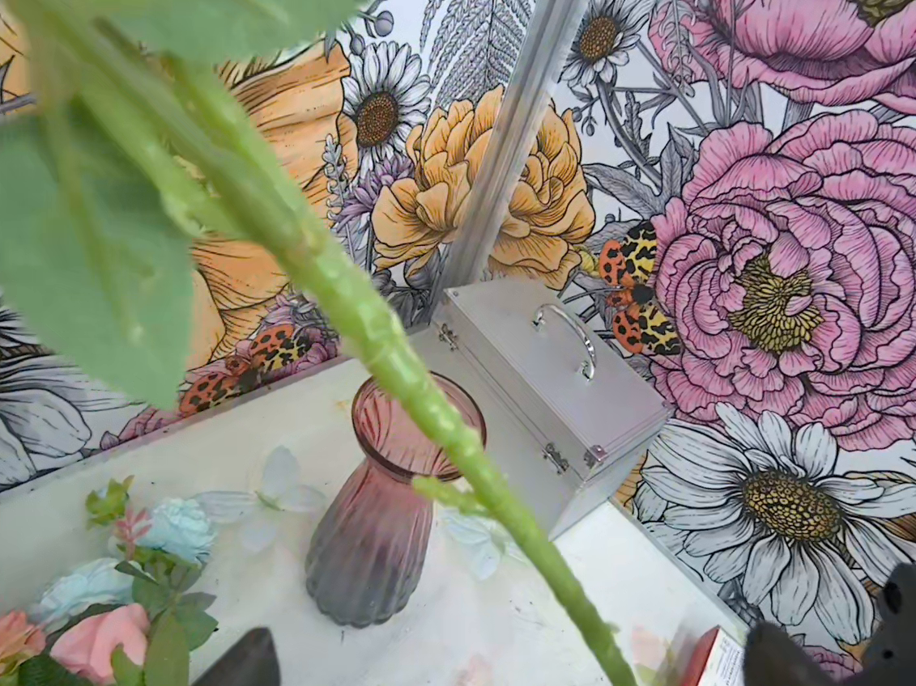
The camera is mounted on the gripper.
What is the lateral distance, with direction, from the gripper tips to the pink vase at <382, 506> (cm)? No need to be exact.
Just about 10 centimetres left.
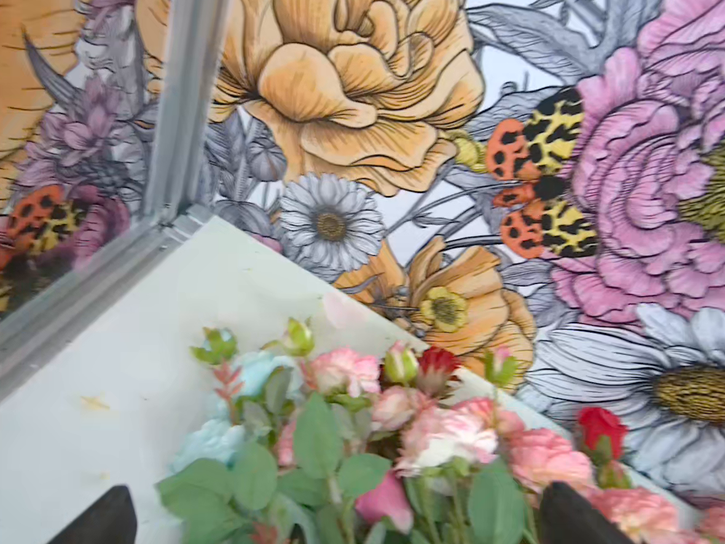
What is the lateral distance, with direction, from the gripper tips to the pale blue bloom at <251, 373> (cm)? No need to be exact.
Just about 7 centimetres left.
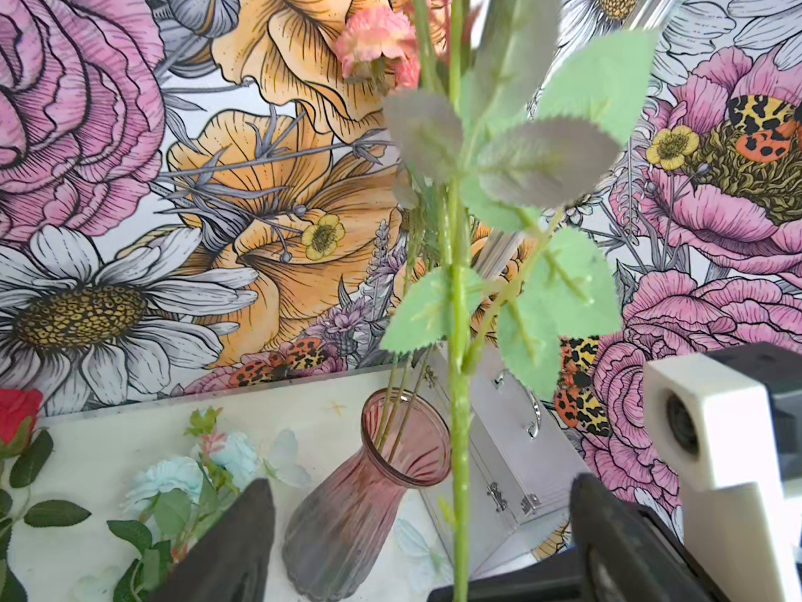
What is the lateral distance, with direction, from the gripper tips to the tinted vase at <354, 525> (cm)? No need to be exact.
Just about 7 centimetres left.
